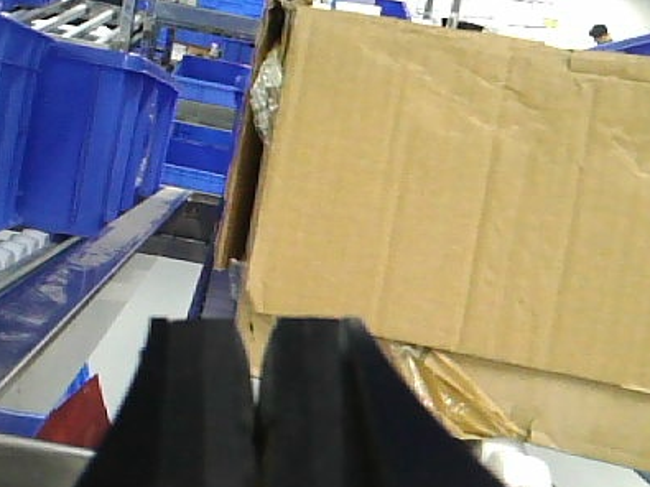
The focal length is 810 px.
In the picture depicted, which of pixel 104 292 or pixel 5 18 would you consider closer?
pixel 104 292

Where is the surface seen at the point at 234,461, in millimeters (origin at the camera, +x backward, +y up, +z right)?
(-85, -22, -9)

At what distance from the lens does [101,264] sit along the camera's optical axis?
22.42 inches

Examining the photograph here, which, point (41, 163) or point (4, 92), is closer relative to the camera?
point (4, 92)

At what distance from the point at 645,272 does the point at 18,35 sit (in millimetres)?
484

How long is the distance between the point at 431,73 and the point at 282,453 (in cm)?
38.9

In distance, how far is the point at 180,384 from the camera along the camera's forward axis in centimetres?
9.7

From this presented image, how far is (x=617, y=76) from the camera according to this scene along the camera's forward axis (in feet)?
1.477

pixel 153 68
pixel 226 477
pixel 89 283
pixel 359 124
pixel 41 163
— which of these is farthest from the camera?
pixel 153 68

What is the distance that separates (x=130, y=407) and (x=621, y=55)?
16.47 inches

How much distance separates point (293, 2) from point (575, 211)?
7.51 inches

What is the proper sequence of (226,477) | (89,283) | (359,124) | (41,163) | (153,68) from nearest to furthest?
(226,477) < (359,124) < (89,283) < (41,163) < (153,68)

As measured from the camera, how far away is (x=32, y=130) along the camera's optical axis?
0.750m

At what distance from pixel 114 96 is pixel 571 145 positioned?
18.52 inches

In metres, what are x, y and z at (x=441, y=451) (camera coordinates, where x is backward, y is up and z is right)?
(-0.087, -0.021, 0.012)

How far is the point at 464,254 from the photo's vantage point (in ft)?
1.499

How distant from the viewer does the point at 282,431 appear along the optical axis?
0.300 feet

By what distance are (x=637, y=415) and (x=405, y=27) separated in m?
0.242

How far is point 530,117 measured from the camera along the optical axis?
0.454 m

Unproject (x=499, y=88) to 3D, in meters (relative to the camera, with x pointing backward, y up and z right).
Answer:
(-0.454, 0.086, 0.096)

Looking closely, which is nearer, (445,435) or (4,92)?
(445,435)

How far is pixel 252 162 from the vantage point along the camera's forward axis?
47.9cm

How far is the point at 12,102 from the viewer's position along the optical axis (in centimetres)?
66.2
